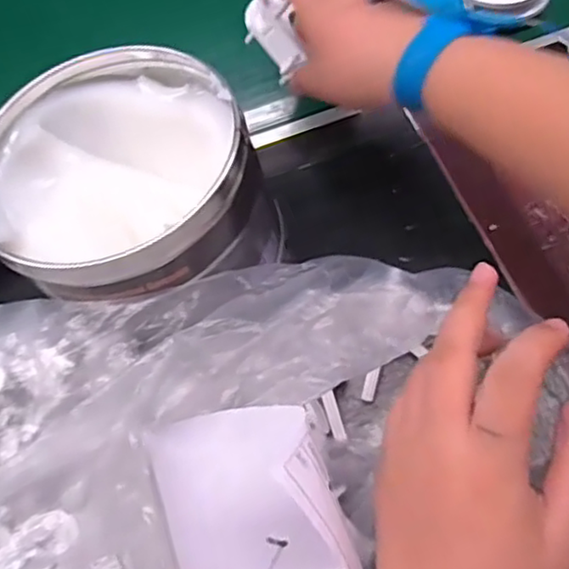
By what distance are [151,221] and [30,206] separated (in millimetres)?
57

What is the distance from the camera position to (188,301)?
31.1cm

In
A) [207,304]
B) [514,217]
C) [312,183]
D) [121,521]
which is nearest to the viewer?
[121,521]

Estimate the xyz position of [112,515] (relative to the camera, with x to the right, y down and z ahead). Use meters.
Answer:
(-0.059, 0.080, 0.254)

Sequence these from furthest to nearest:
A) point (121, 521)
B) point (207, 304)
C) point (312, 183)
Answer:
point (312, 183) → point (207, 304) → point (121, 521)

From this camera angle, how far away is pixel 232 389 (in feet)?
0.931

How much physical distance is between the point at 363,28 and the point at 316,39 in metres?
0.030

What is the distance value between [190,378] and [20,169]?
0.514 feet

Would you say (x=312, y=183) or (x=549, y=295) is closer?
(x=549, y=295)

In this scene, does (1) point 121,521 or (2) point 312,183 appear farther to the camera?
(2) point 312,183

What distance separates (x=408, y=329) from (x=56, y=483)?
172 mm

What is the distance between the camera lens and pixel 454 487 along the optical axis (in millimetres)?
228

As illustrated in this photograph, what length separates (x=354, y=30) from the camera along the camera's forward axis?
12.04 inches

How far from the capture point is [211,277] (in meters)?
0.316

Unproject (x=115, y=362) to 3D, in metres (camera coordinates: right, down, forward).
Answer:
(-0.071, 0.031, 0.303)

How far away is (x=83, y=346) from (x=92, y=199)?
82mm

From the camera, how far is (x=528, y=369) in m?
0.225

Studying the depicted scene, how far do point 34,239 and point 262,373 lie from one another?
129 millimetres

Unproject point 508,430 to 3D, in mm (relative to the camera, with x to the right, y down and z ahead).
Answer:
(78, 50, 223)

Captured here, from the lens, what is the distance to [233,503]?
27.4 cm

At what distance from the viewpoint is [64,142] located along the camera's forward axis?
1.143ft

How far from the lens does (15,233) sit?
323 millimetres
